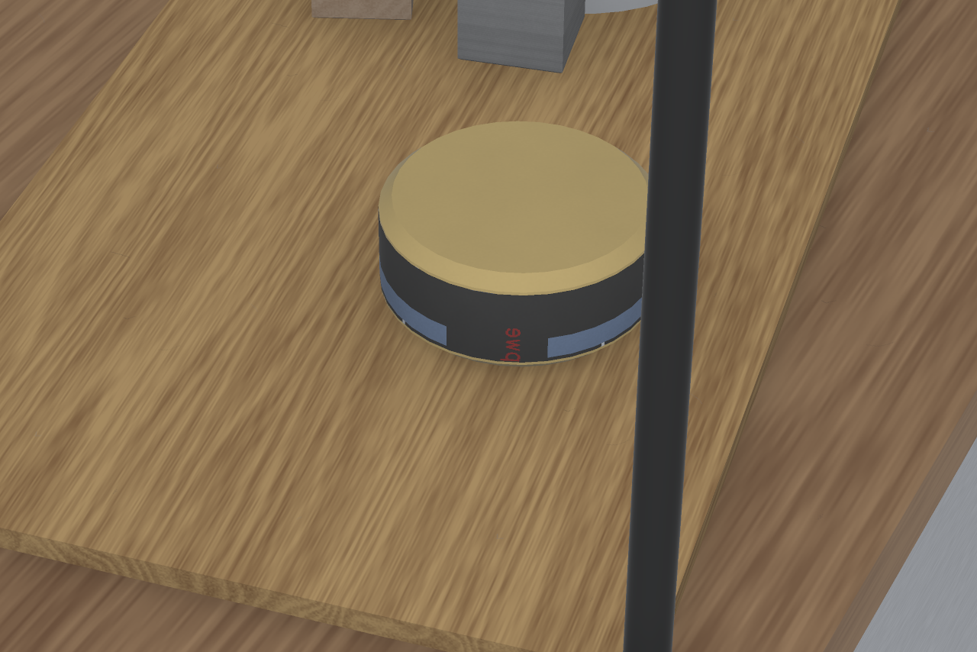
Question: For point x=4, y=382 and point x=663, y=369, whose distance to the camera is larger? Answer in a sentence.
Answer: Of point x=4, y=382 and point x=663, y=369, the one farther from the camera is point x=4, y=382.

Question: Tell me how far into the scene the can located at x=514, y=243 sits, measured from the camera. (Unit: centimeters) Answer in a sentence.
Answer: The distance from the camera to the can located at x=514, y=243 is 79.4 centimeters.

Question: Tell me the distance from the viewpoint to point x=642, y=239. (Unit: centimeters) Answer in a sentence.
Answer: The distance from the camera to point x=642, y=239 is 80.0 centimeters.

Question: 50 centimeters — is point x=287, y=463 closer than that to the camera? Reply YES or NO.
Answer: NO.

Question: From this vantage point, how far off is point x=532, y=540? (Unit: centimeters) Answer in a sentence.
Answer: The camera is separated from point x=532, y=540 by 74.7 centimeters.

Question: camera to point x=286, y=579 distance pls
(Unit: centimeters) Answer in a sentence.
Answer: Along the camera's viewing axis, point x=286, y=579 is 73.4 centimeters out.

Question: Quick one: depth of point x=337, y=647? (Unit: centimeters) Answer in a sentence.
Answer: Seen from the camera, point x=337, y=647 lies at a depth of 72.6 centimeters.

